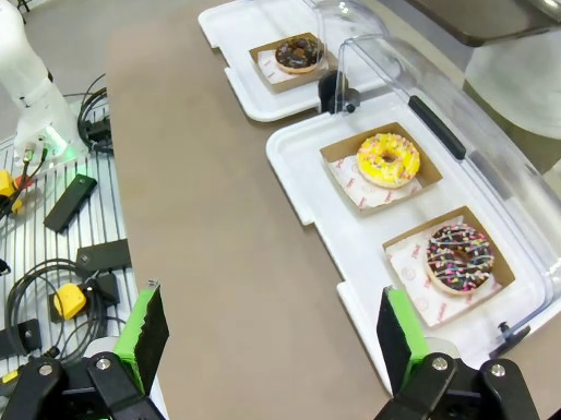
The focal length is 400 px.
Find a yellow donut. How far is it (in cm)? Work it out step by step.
Location: (388, 157)
Endpoints: (361, 146), (416, 174)
Apparent size = √((416 - 361)² + (174 - 146)²) = 62 px
Real size ≈ 9.3 cm
Depth = focal length · real size / apparent size = 400 · 9.3 / 62 = 60.0 cm
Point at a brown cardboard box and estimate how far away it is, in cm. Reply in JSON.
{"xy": [429, 175], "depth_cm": 54.8}
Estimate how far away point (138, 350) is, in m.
0.111
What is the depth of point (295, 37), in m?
0.779
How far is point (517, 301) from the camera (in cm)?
42.0
